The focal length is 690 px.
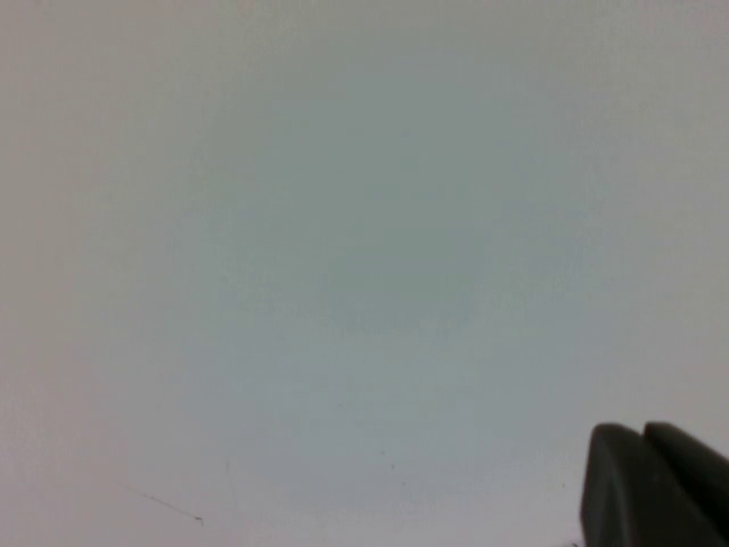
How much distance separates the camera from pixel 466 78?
31.4cm

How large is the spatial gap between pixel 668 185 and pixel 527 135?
0.069 metres

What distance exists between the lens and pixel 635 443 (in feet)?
0.338

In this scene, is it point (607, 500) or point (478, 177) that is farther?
point (478, 177)

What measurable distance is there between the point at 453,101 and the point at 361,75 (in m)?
0.044

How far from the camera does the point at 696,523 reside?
8.1cm

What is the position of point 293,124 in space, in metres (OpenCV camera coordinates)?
(-0.029, -0.074, 0.324)

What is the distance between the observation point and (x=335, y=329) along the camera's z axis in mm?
350

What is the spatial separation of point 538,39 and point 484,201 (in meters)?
0.075

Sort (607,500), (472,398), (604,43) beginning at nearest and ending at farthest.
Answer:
1. (607,500)
2. (604,43)
3. (472,398)

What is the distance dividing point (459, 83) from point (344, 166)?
0.065 meters

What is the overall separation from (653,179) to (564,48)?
73 mm

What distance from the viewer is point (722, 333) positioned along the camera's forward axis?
337 mm

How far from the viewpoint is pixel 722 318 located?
1.100 feet

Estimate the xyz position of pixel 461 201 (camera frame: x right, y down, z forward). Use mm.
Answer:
(51, -38, 328)

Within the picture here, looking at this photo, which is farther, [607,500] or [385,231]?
[385,231]

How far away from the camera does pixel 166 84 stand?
1.061 feet

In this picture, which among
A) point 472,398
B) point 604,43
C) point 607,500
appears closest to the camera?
point 607,500

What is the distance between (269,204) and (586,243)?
0.153 m

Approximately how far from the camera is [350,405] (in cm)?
36.0

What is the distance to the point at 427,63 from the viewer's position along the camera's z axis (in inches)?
12.35

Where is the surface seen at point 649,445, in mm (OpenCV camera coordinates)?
(44, 24, 103)

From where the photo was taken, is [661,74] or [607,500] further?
[661,74]
